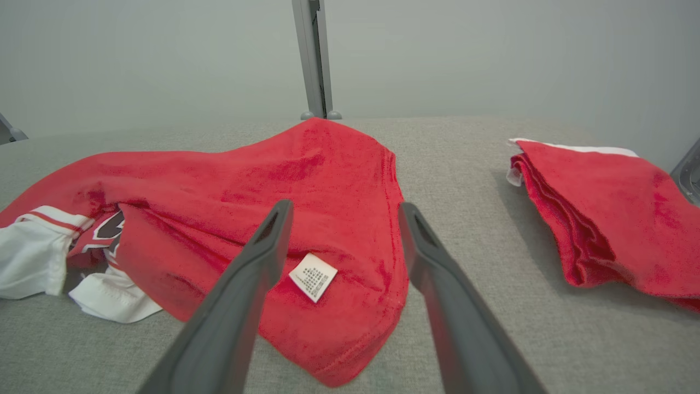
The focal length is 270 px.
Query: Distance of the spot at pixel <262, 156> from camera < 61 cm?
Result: yes
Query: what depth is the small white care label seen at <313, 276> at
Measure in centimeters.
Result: Depth: 18.4 cm.
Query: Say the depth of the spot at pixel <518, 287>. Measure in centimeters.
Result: The depth is 18.9 cm.
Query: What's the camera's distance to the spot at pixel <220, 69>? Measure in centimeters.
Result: Roughly 65.3 cm.
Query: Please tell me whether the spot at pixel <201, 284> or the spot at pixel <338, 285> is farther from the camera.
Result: It's the spot at pixel <338, 285>.
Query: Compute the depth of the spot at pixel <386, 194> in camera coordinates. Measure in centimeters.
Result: Close to 25.2 cm.
